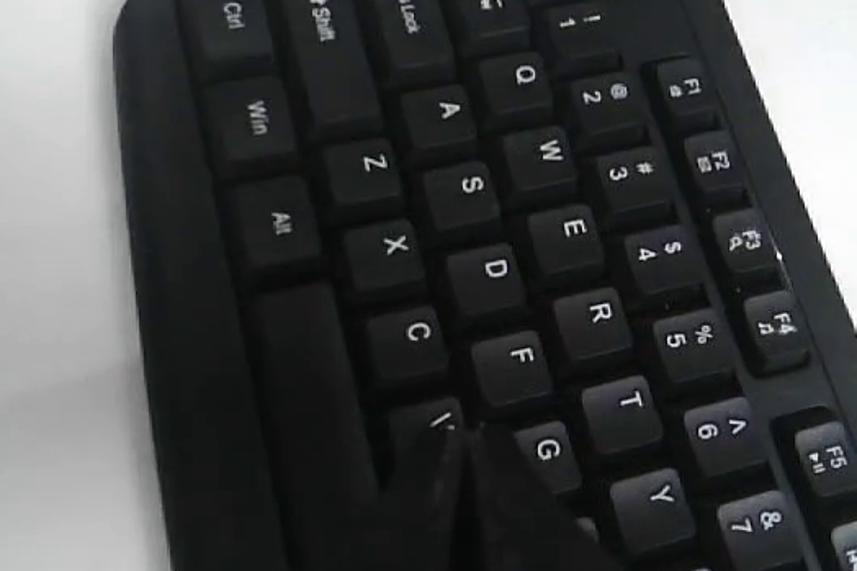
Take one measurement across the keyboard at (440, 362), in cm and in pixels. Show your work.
True size ≈ 14.6 cm
Endpoints: (149, 395), (848, 316)
Size in the image = √((848 - 149)² + (395 - 316)²) = 703 px
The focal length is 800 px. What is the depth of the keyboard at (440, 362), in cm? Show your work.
Depth = focal length · true size / size in the image = 800 · 14.6 / 703 = 16.6 cm
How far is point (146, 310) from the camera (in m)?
0.163
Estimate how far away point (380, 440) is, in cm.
15.5
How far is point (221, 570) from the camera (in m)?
0.148
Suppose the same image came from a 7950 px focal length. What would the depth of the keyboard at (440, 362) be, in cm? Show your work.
Depth = focal length · true size / size in the image = 7950 · 14.6 / 703 = 165.1 cm
